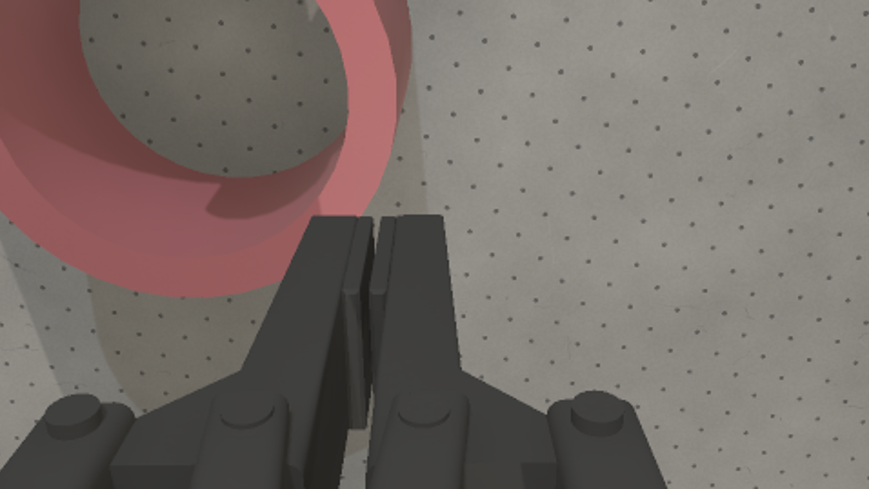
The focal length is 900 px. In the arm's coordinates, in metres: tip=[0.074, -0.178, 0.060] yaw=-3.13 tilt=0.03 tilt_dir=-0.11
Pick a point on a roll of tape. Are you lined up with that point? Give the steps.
Roll of tape: pixel (60, 117)
Going straight down, the gripper lands at: (423, 67)
Offset right in the image ≈ -0.086 m
Offset up in the image ≈ -0.006 m
Image right, in the arm's axes = (cos(yaw), sin(yaw)) = (cos(-3.13), sin(-3.13)) = (-1.000, -0.012)
Image up, in the arm's axes = (-sin(yaw), cos(yaw)) = (0.012, -1.000)
Move = offset right × image right + offset up × image up = -0.086 × (-1.000, -0.012) + (-0.006) × (0.012, -1.000) = (0.086, 0.007) m
Goal = tip + move = (0.074, -0.178) + (0.086, 0.007) = (0.160, -0.171) m
Length of the move = √(0.086² + 0.007²) = 0.086 m
Lined up (within 0.02 m)? 0.086 ≥ 0.02, so no
